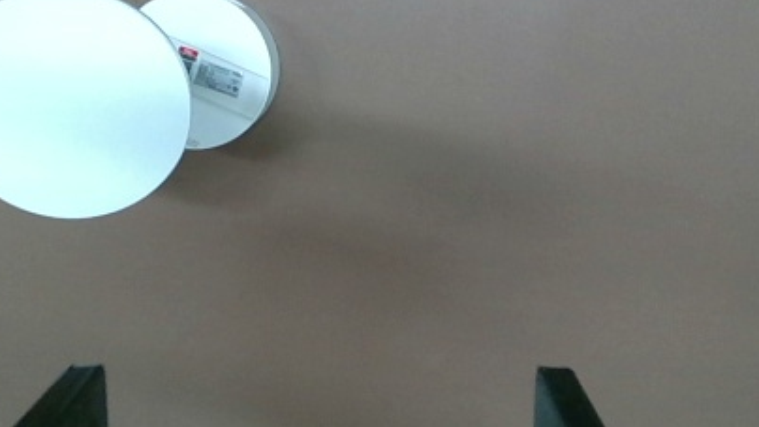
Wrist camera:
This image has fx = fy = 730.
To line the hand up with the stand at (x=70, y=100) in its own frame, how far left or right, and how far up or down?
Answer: 0.135 meters to the left, 0.049 meters up
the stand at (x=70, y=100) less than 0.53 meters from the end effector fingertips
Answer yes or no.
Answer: Yes
